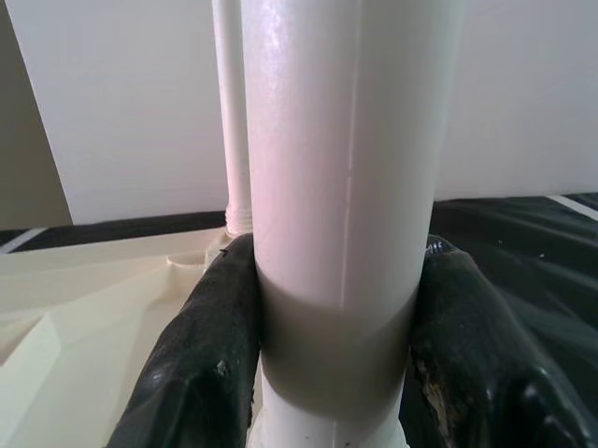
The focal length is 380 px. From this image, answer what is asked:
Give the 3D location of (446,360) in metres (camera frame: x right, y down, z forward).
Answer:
(0.023, 0.022, 0.059)

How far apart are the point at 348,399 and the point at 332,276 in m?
0.029

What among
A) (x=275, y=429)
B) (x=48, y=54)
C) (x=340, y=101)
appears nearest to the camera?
(x=340, y=101)

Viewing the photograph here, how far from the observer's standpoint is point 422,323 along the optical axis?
0.068 meters

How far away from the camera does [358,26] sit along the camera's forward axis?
0.054 meters

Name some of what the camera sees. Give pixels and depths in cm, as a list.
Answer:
- leg [341,186]: 6.1 cm

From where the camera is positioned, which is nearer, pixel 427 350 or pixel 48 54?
pixel 427 350

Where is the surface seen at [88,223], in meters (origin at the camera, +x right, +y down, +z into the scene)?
(-0.325, 0.007, 0.577)

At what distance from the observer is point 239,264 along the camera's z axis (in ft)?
0.252

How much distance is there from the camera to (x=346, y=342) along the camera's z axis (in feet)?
0.230

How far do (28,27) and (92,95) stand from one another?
0.332ft

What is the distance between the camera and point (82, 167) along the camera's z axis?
0.558 metres

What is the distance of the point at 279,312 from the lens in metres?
0.074

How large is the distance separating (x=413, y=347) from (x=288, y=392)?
0.029 m

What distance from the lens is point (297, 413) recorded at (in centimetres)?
8.2

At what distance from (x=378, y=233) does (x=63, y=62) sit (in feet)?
1.913

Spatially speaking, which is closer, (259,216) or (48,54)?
(259,216)

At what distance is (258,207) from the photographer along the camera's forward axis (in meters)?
0.072
